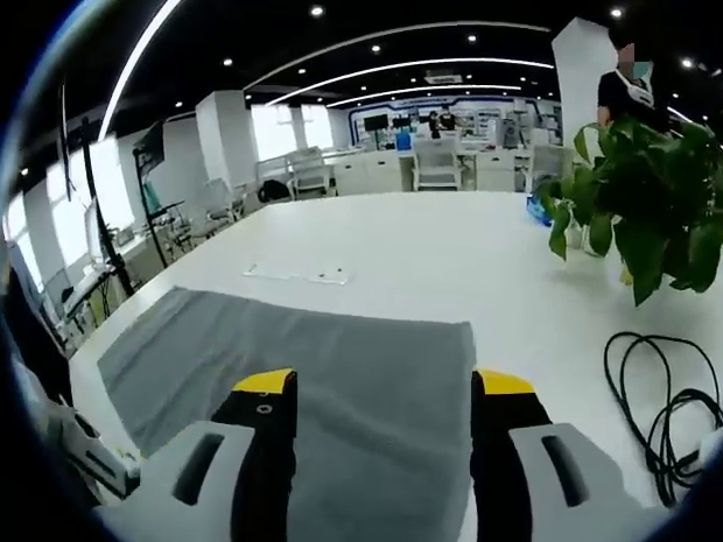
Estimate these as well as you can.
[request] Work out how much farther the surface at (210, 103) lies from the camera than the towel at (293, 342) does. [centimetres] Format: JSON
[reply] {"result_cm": 266.2}
